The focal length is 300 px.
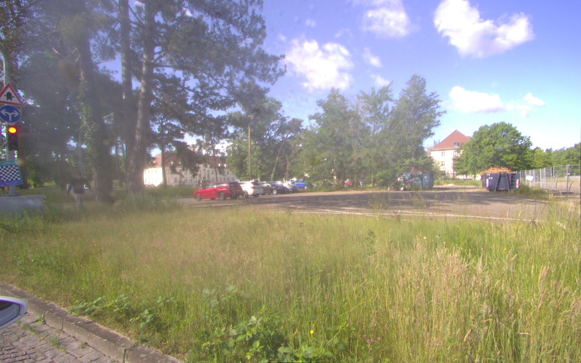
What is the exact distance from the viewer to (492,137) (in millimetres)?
66357

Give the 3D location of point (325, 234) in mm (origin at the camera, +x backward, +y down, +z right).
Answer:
(-5473, 836, 639)

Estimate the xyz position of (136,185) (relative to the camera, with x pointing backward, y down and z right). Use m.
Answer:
(-13.47, -0.06, -6.98)

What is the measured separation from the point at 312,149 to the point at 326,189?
422 cm

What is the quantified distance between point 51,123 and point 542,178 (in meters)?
52.6

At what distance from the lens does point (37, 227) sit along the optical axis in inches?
303

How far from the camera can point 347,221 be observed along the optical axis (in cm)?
717

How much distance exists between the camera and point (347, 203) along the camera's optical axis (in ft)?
49.1

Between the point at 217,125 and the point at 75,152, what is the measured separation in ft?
107

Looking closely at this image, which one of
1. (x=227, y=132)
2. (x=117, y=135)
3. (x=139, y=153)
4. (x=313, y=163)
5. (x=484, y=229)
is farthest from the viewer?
(x=117, y=135)

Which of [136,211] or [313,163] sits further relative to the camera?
[313,163]

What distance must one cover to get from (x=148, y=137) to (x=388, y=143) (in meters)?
20.4

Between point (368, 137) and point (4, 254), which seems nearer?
point (4, 254)

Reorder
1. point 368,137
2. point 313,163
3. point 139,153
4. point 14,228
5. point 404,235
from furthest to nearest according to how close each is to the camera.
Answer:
point 313,163 → point 368,137 → point 139,153 → point 14,228 → point 404,235

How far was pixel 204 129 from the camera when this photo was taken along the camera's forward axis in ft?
64.0

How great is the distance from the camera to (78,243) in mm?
6093

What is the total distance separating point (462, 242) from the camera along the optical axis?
418 cm

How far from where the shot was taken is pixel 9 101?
10.4 meters

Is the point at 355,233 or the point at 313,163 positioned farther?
the point at 313,163

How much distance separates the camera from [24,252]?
5719 mm

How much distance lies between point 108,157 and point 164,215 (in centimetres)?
612

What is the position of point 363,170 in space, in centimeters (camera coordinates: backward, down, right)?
(-3164, -173, 770)

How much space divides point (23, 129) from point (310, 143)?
28.1 m
